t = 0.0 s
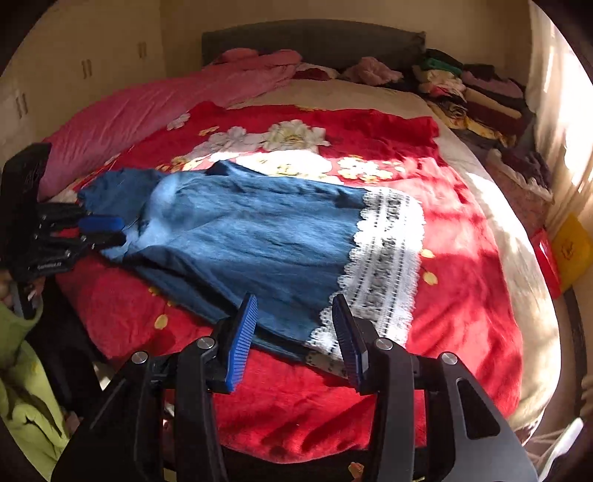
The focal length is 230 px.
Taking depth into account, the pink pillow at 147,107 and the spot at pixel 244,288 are 723 mm apart.
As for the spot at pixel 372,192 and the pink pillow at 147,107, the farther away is the pink pillow at 147,107.
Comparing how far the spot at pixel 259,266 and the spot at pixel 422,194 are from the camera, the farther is the spot at pixel 422,194.
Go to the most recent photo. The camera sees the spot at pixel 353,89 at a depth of 1065 mm.
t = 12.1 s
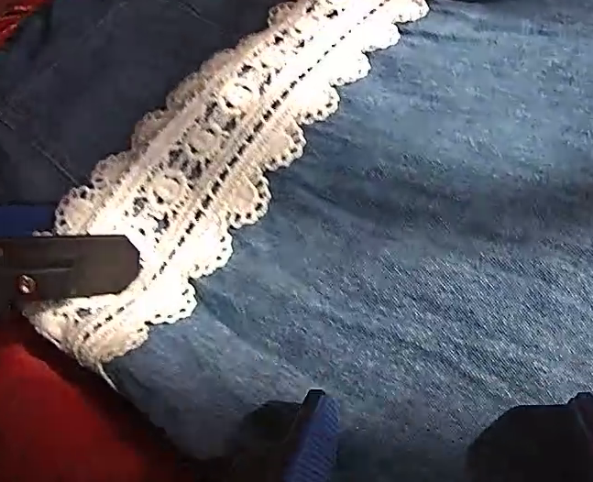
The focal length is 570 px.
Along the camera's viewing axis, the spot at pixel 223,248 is 164 mm out.
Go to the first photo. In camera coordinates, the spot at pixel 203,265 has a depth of 216 mm.
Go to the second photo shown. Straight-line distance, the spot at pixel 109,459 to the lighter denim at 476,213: 127 mm.
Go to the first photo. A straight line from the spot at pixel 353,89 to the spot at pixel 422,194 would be 1132 mm long.
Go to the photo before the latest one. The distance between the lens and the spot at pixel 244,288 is 205 mm.
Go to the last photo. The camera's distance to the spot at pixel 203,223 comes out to 170 mm.
